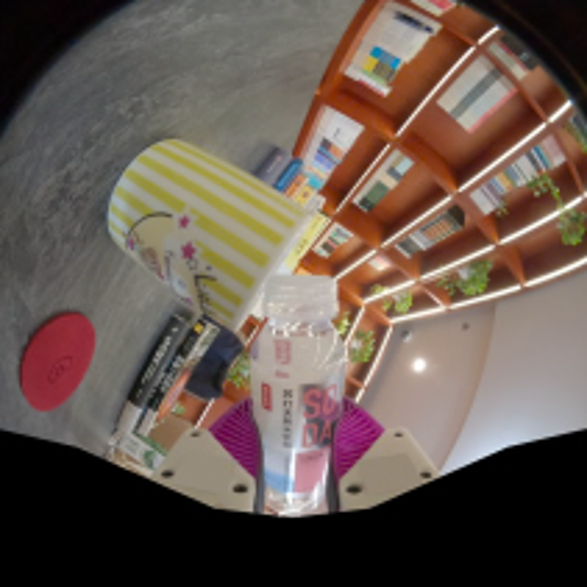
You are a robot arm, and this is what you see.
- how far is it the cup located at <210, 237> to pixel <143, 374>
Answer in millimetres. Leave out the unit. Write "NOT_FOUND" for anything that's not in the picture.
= 293
